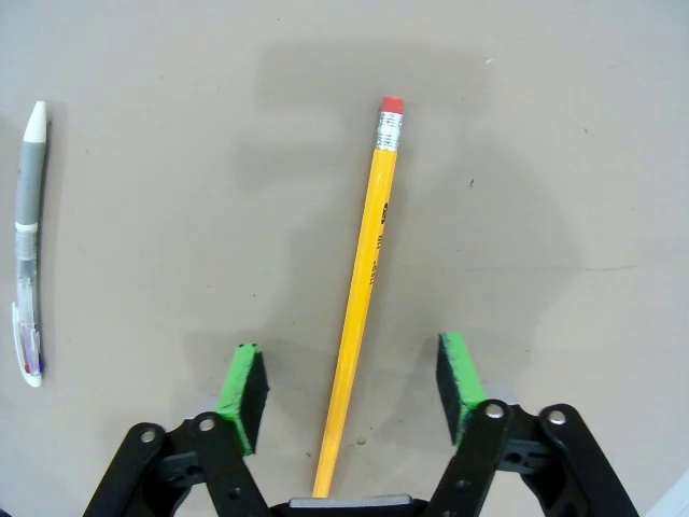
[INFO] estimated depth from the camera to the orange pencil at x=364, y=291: 5 inches
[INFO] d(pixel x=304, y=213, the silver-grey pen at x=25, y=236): 5 inches
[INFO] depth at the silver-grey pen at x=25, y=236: 5 inches
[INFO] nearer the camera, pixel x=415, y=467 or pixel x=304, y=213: pixel x=304, y=213
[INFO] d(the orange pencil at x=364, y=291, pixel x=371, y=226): 1 inch
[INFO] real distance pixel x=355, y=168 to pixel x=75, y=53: 5 inches
